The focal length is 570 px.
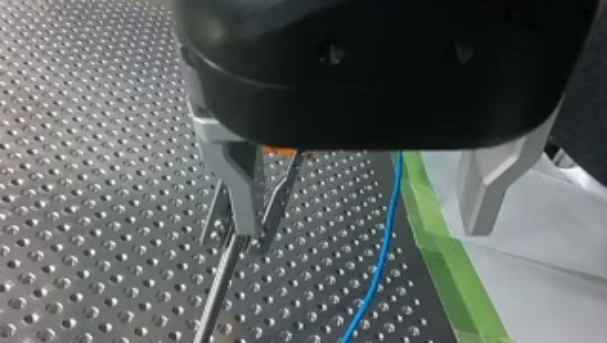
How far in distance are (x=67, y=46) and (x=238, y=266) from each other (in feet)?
1.114

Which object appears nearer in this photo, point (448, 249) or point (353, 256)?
point (353, 256)

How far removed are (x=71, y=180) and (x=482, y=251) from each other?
36.3cm

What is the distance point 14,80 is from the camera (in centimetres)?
52.6

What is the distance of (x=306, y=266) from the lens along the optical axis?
0.437 m

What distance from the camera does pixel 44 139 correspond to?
1.537 ft

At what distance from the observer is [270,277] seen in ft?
1.364

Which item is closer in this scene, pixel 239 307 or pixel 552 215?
pixel 239 307

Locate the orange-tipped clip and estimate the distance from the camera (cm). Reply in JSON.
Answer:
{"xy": [279, 199], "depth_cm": 25.5}

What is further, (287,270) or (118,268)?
(287,270)

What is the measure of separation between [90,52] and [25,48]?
0.061 metres

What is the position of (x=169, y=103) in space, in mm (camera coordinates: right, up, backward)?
(-132, 67, -577)

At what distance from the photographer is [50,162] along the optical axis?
17.58 inches

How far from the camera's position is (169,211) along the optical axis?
44.1 centimetres

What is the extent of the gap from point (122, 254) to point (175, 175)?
4.23 inches

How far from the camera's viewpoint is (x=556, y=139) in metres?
0.895

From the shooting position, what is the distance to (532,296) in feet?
1.649

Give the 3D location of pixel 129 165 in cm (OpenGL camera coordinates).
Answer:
(-14.1, 0.4, -47.3)
